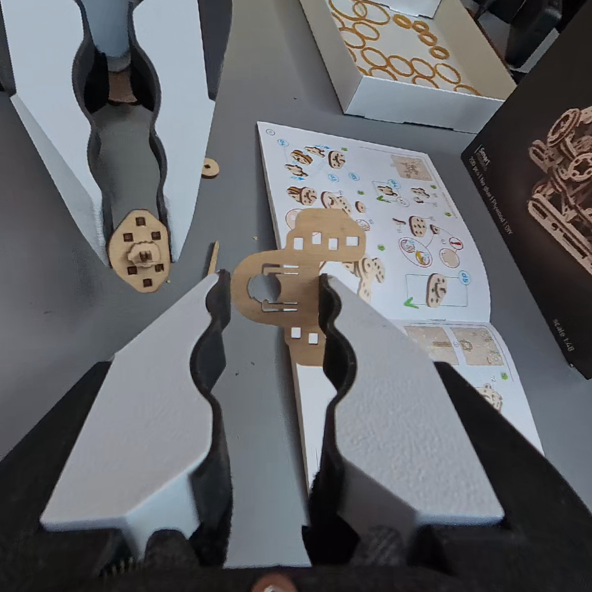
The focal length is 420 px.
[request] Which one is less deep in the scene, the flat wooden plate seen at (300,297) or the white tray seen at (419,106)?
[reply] the flat wooden plate
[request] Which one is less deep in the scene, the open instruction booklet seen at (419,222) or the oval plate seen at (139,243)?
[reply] the oval plate
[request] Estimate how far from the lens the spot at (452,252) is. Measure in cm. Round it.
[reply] 28 cm
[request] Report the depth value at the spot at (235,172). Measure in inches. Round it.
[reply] 10 in
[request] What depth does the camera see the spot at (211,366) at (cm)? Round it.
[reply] 10 cm
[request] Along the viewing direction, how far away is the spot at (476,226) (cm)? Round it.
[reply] 32 cm
